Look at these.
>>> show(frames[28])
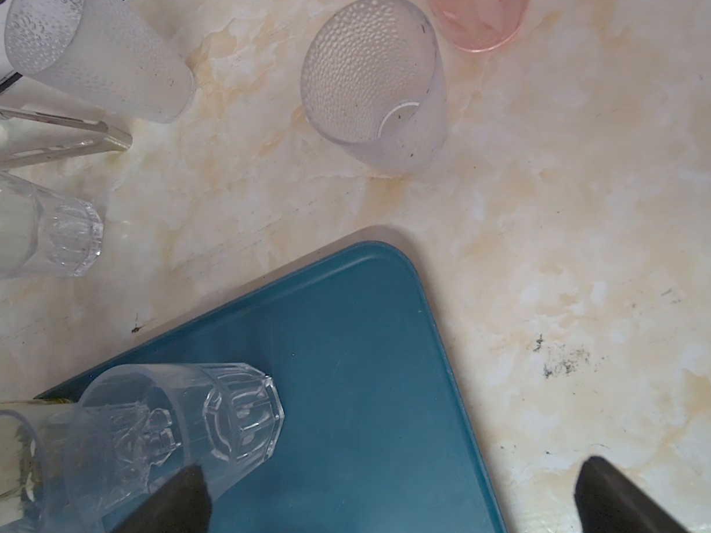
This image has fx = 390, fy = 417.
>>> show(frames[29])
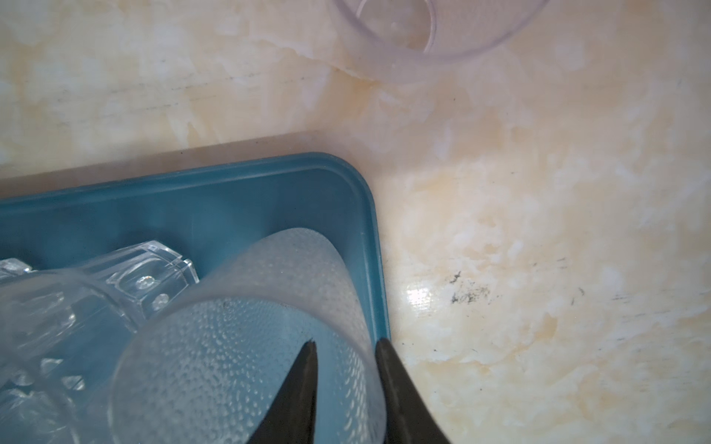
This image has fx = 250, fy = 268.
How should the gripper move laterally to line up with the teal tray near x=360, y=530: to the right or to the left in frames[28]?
left
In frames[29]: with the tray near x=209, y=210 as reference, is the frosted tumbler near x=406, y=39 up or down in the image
up
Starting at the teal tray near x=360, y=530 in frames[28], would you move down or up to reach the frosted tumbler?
up
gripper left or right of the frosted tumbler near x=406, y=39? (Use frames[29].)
left
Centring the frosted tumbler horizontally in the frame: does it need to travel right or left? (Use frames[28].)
right
